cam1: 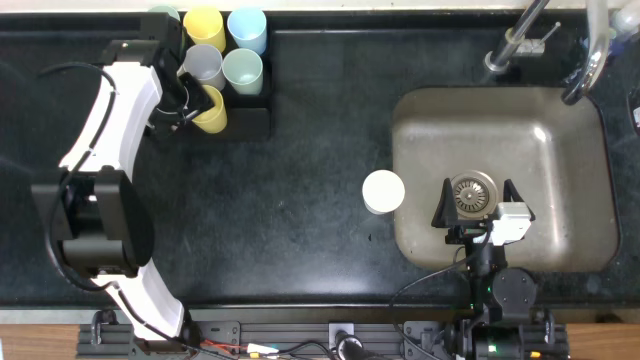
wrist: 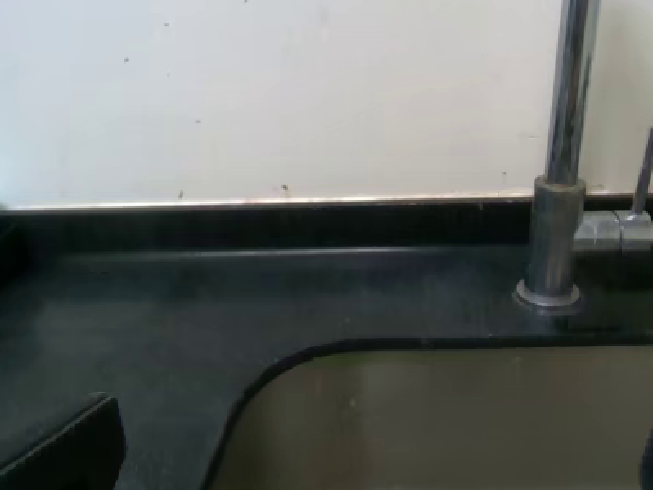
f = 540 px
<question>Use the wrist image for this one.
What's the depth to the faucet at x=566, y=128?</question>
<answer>About 0.366 meters.</answer>
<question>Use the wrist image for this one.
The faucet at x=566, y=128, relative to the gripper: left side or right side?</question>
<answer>Right.</answer>
